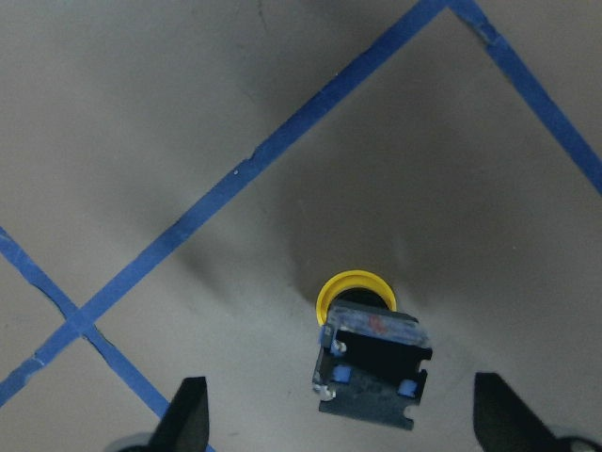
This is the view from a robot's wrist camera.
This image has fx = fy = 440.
(1) camera to point (17,427) longer than camera to the small yellow-capped push-button located at (356,280)?
[a] No
[b] Yes
Solution: [b] Yes
(2) Estimate, in the real 3D scene, the distance from point (218,393) to the small yellow-capped push-button located at (356,280).
[a] 16.7 centimeters
[b] 9.3 centimeters
[c] 2.9 centimeters
[d] 5.2 centimeters
Solution: [b] 9.3 centimeters
(3) How far away from the viewer does the brown paper table located at (140,114) sit?
[a] 41.2 centimeters
[b] 20.6 centimeters
Solution: [b] 20.6 centimeters
(4) Estimate depth: point (39,287).
[a] 36.9 centimeters
[b] 61.5 centimeters
[c] 22.2 centimeters
[d] 102.3 centimeters
Solution: [c] 22.2 centimeters
(5) How far is point (274,373) away from the brown paper table located at (140,114)?
[a] 29.3 centimeters
[b] 14.1 centimeters
Solution: [b] 14.1 centimeters
